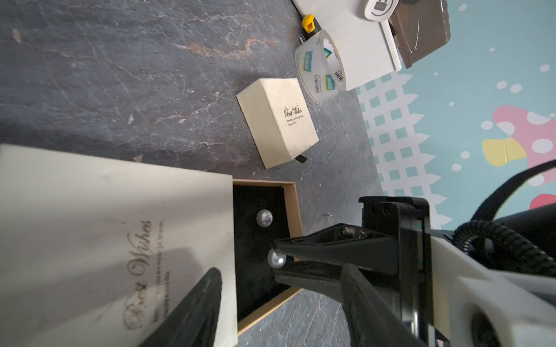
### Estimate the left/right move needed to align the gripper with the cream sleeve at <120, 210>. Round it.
left: 7 centimetres

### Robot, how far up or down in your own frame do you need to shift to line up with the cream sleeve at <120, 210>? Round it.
up: 4 centimetres

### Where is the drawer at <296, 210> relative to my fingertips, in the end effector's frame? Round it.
right: 2 centimetres; down: 3 centimetres; forward: 9 centimetres

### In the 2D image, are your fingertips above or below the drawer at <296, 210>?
below

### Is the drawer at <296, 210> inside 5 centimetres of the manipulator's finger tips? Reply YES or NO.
NO

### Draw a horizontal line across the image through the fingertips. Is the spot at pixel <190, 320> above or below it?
below

